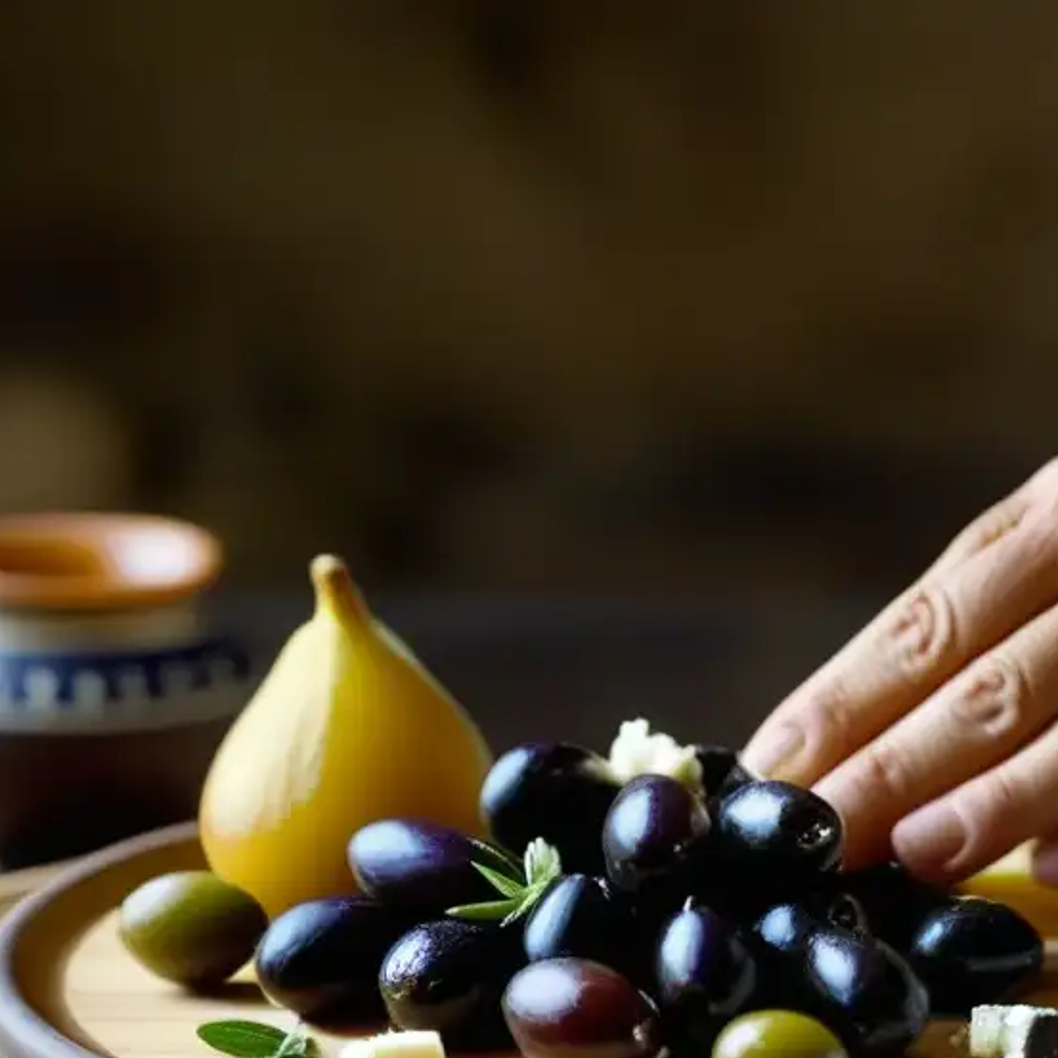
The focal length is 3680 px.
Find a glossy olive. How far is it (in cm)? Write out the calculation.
Location: (580, 1022)
Endpoints: (506, 986), (653, 1057)
Size in the image = √((653 - 506)² + (1057 - 986)²) = 163 px
Physical size ≈ 3.2 cm
Distance = focal length · physical size / size in the image = 3680 · 3.2 / 163 = 72.2 cm
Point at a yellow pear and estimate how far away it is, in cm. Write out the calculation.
Location: (333, 752)
Endpoints: (247, 890), (404, 647)
Size in the image = √((404 - 247)² + (890 - 647)²) = 289 px
Physical size ≈ 6.7 cm
Distance = focal length · physical size / size in the image = 3680 · 6.7 / 289 = 85.3 cm
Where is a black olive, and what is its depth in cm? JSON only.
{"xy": [701, 982], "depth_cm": 73.8}
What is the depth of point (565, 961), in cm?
74.0
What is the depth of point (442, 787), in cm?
86.4
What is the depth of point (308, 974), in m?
0.774
